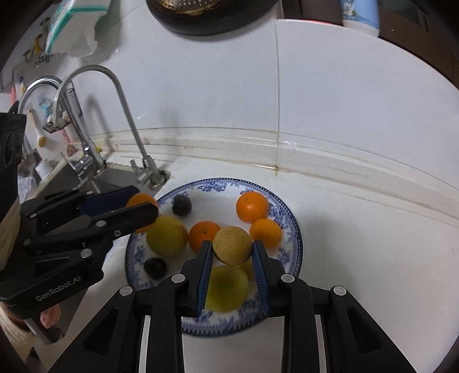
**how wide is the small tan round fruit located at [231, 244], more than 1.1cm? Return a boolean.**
True

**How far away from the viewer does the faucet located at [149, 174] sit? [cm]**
30cm.

